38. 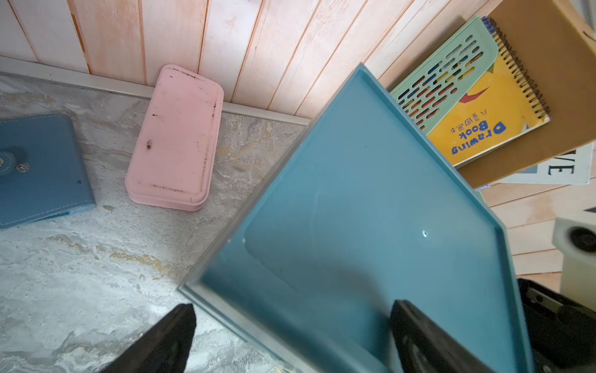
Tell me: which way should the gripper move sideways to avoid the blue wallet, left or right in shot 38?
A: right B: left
A
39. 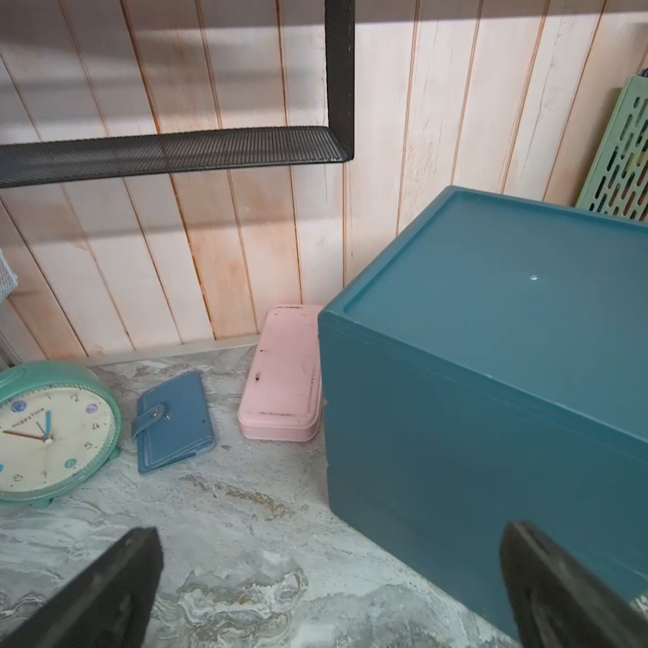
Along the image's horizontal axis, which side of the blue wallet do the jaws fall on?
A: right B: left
A
